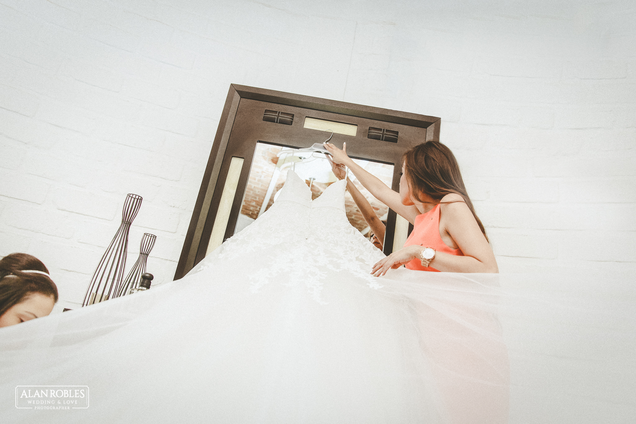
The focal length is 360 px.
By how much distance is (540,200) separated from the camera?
1.52m

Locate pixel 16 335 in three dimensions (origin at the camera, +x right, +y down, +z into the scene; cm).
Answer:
(-51, 21, 61)

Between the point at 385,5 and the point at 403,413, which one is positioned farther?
the point at 385,5

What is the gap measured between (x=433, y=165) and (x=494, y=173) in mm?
601

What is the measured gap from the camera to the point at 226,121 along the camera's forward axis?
1604 millimetres

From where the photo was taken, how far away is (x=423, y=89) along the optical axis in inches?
68.8

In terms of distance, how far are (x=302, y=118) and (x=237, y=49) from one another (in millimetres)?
520

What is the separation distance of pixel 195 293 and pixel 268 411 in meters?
0.32

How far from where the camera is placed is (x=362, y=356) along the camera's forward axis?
0.63 m

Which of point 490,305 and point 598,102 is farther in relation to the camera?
point 598,102

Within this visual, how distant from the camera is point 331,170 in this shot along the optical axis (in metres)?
1.56

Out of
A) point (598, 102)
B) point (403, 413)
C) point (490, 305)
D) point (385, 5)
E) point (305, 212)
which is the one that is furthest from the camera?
point (385, 5)

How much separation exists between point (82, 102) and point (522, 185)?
1.96m

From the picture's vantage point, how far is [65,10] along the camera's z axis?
169 cm

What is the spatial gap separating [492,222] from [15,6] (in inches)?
91.8

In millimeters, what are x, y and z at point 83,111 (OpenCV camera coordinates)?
(-1035, -445, 1589)

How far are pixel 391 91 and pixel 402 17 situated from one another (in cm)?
48

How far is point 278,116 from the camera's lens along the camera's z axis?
64.3 inches

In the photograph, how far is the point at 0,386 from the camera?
0.53 meters

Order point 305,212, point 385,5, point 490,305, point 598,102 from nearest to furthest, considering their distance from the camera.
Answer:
point 490,305
point 305,212
point 598,102
point 385,5

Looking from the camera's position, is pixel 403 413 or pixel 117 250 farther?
pixel 117 250

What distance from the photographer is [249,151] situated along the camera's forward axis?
5.19ft

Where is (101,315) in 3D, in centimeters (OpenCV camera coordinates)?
(-41, 20, 68)
